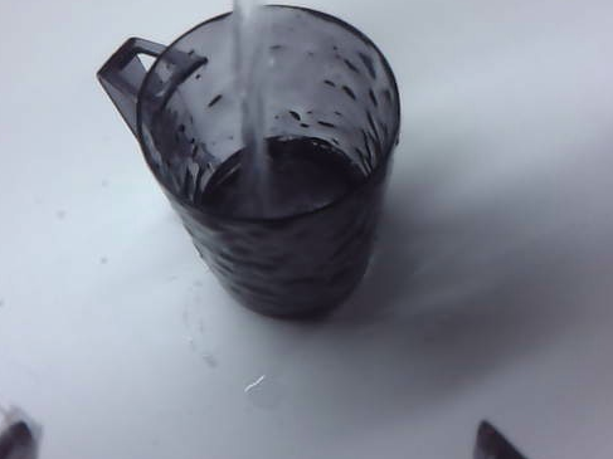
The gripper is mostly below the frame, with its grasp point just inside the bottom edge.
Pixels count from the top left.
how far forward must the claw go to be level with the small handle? 4.8 inches.
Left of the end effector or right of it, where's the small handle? Left.
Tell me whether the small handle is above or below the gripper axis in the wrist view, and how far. Up by 1.1 inches.
